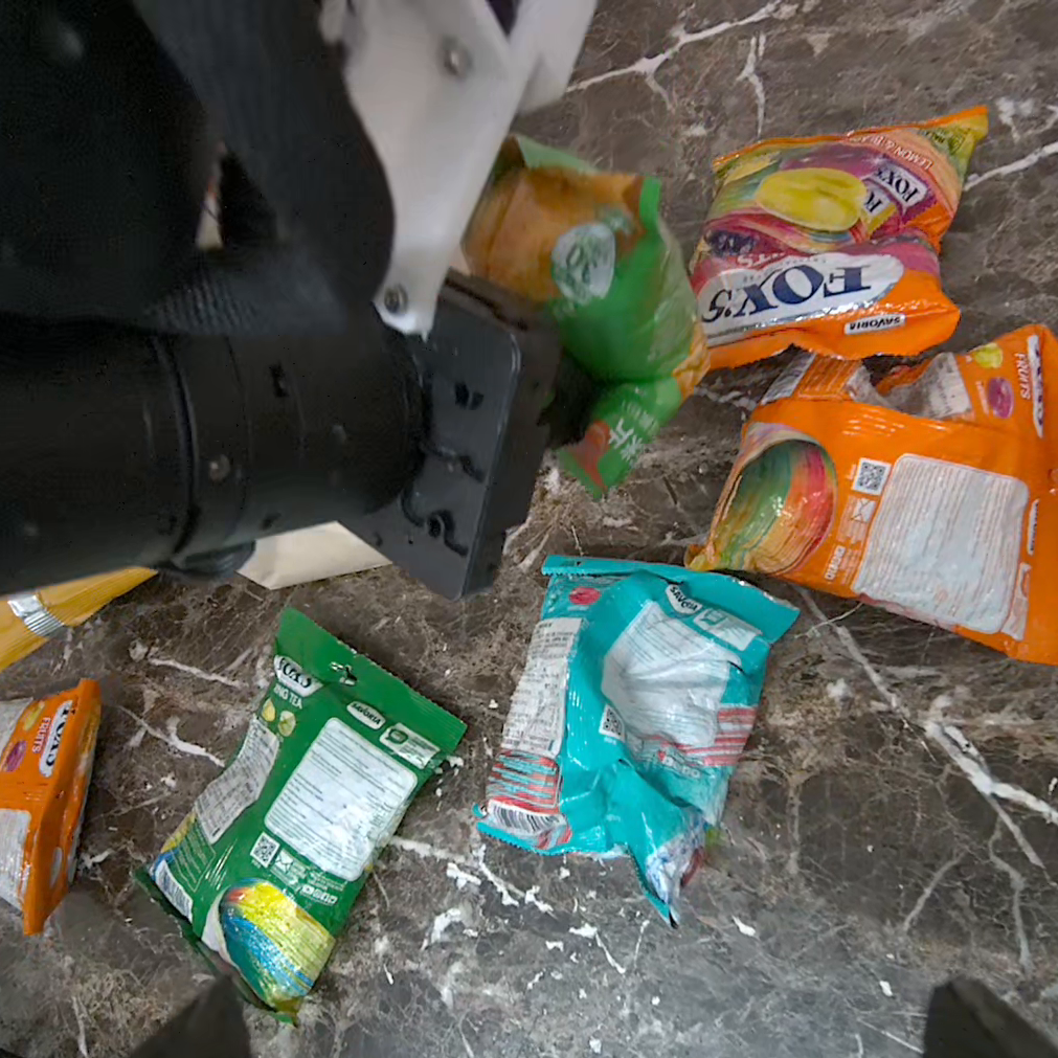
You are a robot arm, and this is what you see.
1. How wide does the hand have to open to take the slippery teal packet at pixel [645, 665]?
10.2 centimeters
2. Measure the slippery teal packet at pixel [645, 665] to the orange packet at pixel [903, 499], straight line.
12.0 centimeters
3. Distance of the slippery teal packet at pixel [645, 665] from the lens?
30.5 centimeters
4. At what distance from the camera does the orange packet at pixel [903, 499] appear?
27.5 centimeters
